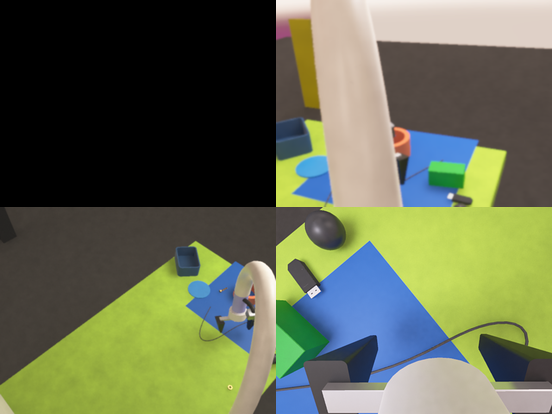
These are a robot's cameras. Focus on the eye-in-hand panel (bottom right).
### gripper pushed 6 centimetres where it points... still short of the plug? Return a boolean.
False

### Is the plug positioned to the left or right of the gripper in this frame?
Left

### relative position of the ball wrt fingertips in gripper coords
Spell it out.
Ten centimetres left / ten centimetres up / four centimetres forward

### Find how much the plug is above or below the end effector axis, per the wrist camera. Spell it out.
Five centimetres up

